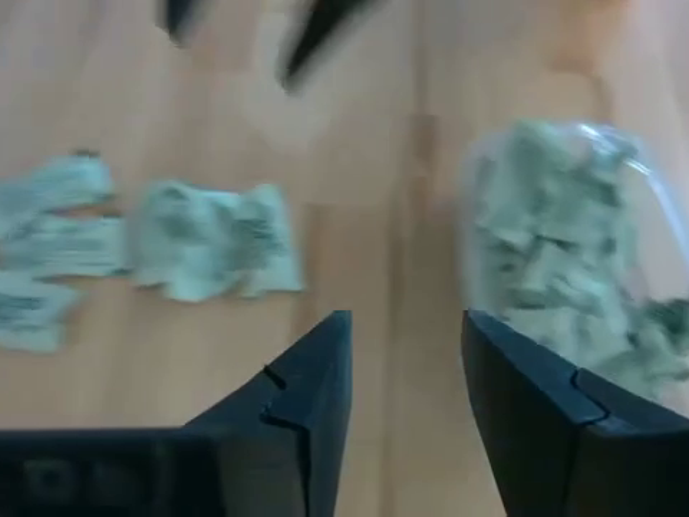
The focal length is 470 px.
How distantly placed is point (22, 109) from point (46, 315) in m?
0.117

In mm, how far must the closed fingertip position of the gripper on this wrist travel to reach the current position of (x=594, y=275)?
96

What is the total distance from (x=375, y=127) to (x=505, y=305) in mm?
126

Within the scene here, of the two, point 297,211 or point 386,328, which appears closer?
point 386,328

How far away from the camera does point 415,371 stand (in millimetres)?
204

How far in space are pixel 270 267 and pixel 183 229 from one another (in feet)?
0.142

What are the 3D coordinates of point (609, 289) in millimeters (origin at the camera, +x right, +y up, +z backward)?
(98, -11, -166)

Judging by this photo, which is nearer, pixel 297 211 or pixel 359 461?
pixel 359 461

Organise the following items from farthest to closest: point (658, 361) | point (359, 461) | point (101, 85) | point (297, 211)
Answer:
point (101, 85)
point (297, 211)
point (359, 461)
point (658, 361)

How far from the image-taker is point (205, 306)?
0.210 m

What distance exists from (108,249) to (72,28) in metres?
0.145

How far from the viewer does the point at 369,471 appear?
18.7 cm

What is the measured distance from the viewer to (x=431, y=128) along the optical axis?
0.839 ft

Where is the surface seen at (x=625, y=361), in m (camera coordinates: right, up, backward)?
(0.105, -0.038, -0.167)

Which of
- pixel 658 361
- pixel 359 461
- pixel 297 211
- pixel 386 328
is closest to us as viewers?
pixel 658 361

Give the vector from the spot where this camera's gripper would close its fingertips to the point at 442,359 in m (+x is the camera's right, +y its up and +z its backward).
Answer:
(0.026, -0.027, -0.098)

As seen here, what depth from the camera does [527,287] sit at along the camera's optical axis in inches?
6.88

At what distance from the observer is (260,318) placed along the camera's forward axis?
0.688 ft

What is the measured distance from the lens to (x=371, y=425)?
0.638 feet

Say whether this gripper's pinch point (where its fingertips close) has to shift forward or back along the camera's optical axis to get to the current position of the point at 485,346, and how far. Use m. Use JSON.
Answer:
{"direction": "back", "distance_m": 0.019}

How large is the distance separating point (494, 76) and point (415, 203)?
0.338 ft

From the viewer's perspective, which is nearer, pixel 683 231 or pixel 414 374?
pixel 414 374

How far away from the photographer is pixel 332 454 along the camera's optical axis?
78 mm

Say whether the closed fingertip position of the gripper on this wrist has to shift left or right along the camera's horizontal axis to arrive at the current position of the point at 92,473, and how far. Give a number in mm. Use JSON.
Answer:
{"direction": "left", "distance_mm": 36}

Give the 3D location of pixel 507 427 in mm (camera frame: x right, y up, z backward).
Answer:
(29, -30, -81)

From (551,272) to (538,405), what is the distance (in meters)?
0.116

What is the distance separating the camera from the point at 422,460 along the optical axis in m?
0.190
